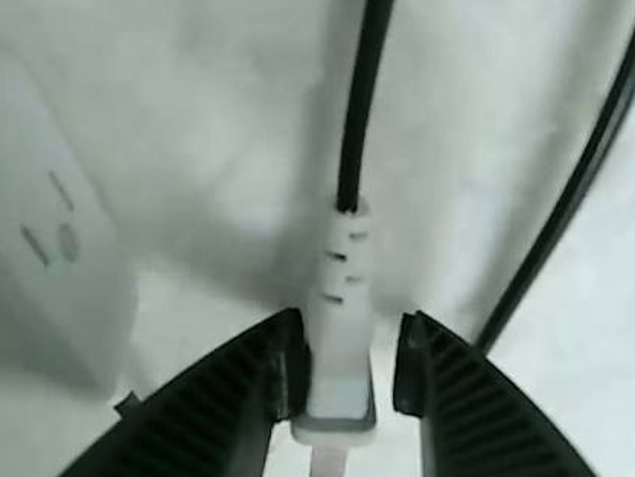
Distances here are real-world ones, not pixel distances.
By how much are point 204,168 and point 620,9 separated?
0.201ft

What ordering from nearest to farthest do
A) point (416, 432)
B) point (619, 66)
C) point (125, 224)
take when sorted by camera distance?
point (619, 66)
point (125, 224)
point (416, 432)

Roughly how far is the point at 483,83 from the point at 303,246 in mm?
38

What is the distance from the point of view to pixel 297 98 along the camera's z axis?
0.097 metres

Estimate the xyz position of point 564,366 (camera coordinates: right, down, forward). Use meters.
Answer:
(0.045, 0.023, 0.123)

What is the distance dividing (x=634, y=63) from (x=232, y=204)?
0.060 metres

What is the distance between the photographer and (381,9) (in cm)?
8.4

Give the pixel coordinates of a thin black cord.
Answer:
[355,145]

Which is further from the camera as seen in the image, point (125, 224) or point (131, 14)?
point (125, 224)

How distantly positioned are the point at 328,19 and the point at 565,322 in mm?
66

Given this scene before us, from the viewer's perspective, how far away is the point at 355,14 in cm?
9.0

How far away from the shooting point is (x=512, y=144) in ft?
0.322

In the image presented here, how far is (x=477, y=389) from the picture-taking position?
0.101 meters

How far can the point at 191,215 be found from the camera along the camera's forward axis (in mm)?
111

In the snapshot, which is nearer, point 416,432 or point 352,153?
point 352,153

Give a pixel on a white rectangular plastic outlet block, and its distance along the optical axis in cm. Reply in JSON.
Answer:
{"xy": [31, 244], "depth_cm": 9.3}

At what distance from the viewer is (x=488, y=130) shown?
97 mm

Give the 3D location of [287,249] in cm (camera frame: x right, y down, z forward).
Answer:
(-0.5, 0.2, 11.3)

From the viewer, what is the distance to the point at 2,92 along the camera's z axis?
9.2 centimetres
